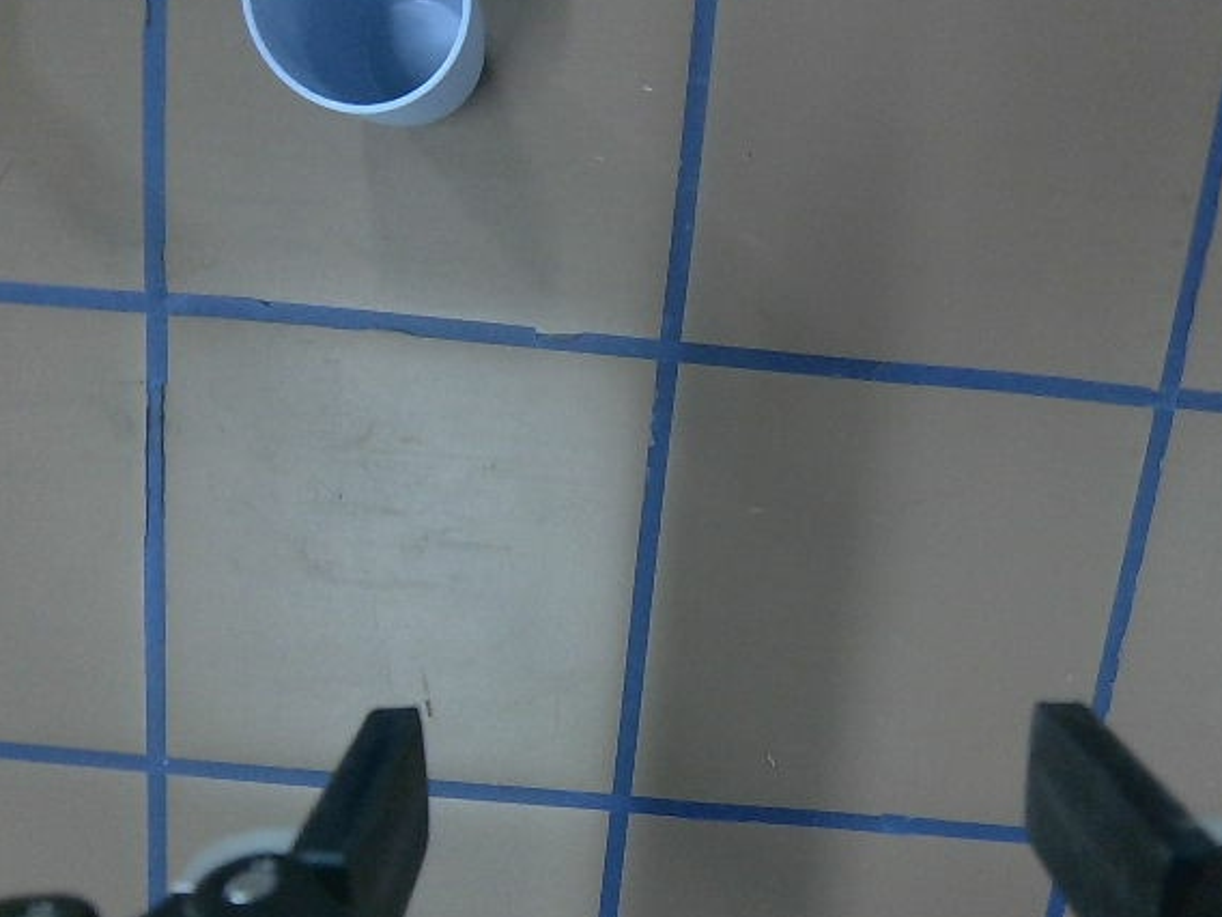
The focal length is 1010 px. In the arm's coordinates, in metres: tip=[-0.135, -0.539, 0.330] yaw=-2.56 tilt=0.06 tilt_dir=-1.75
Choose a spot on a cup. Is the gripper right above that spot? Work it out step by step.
Cup: at (379, 44)
Spot straight below the gripper: (665, 449)
Error right in the picture ≈ -0.122 m
Error up in the picture ≈ 0.183 m
Picture right, in the arm's axes = (cos(yaw), sin(yaw)) = (cos(-2.56), sin(-2.56)) = (-0.836, -0.549)
Picture up, in the arm's axes = (-sin(yaw), cos(yaw)) = (0.549, -0.836)
Move = error right × picture right + error up × picture up = -0.122 × (-0.836, -0.549) + 0.183 × (0.549, -0.836) = (0.202, -0.086) m
New position = tip + move = (-0.135, -0.539) + (0.202, -0.086) = (0.067, -0.625) m
Length of the move = √(0.202² + (-0.086)²) = 0.220 m
Lined up (within 0.02 m)? 0.220 ≥ 0.02, so no
